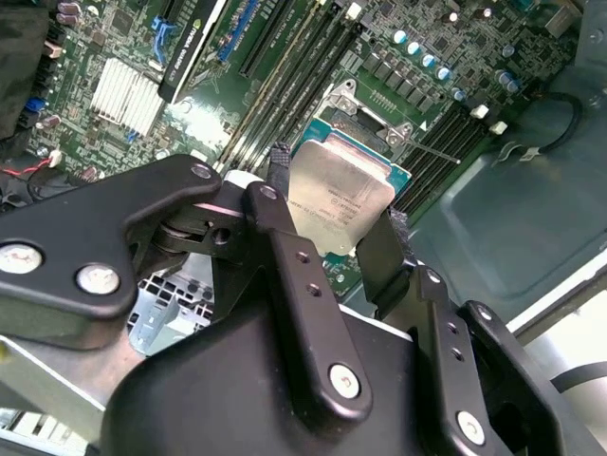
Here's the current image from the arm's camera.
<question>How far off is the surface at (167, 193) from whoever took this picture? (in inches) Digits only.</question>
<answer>3.5</answer>
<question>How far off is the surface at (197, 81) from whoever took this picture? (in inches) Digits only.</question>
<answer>9.0</answer>
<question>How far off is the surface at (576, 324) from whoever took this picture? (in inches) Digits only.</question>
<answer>13.7</answer>
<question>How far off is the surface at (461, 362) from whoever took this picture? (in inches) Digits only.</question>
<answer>3.3</answer>
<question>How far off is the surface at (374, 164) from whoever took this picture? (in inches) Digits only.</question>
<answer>5.7</answer>
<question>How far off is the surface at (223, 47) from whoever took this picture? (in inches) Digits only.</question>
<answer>9.6</answer>
